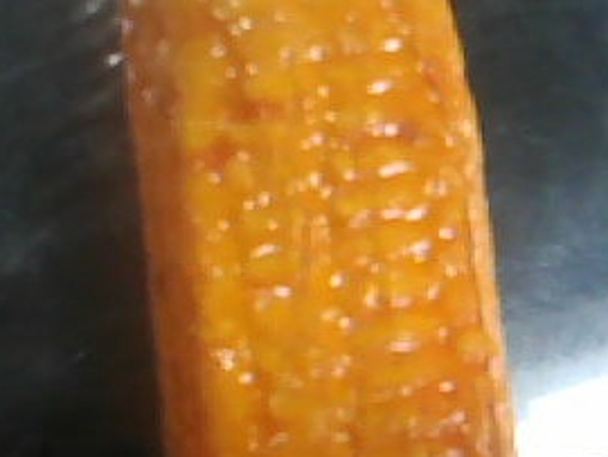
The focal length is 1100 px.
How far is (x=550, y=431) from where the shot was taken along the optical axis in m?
0.154

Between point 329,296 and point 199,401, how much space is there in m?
0.016

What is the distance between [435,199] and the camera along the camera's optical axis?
0.108 m

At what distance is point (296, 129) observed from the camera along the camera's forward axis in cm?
10.6

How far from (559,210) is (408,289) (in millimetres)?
59

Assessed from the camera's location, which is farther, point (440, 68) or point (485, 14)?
point (485, 14)

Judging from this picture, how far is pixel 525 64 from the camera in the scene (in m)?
0.158

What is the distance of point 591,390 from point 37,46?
0.089 metres

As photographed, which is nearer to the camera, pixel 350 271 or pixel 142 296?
pixel 350 271

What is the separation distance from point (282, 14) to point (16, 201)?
0.051 meters

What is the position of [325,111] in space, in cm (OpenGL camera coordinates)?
(0.2, 1.1, -10.6)

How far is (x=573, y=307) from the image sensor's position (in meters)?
0.156

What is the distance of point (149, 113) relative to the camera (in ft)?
0.364

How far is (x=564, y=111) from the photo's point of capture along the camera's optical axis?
0.158 meters

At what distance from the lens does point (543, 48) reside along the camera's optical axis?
15.8 centimetres

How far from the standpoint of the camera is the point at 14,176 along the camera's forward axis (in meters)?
0.141

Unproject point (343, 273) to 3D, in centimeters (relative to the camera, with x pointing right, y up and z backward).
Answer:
(0.4, -0.4, -10.4)

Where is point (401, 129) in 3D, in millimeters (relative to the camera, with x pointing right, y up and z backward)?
(10, 10, -108)

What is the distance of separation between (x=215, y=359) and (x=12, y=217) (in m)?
0.049

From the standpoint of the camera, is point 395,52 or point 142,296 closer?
point 395,52
